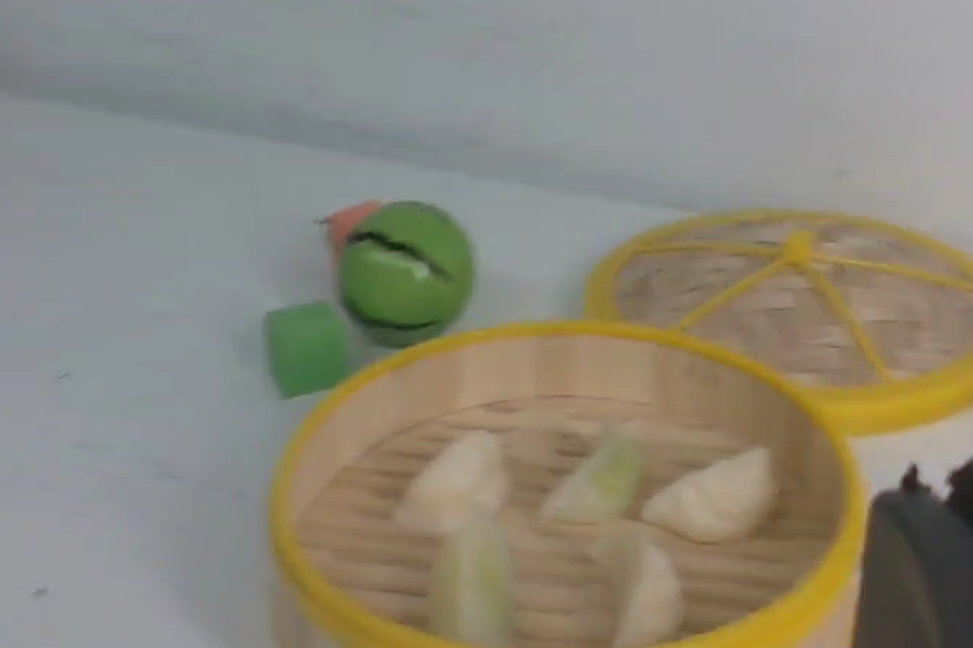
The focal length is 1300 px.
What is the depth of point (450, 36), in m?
0.888
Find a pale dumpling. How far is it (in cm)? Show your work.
Pixel: (470, 571)
Opposite edges: (429, 584), (510, 582)
Size in the image = sqrt((510 - 429)**2 + (584 - 582)**2) = 81 px
Real size ~ 3.0 cm
Distance = focal length * real size / size in the image = 1300 * 3.0 / 81 = 48.1 cm
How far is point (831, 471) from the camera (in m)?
0.489
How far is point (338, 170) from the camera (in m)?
0.941
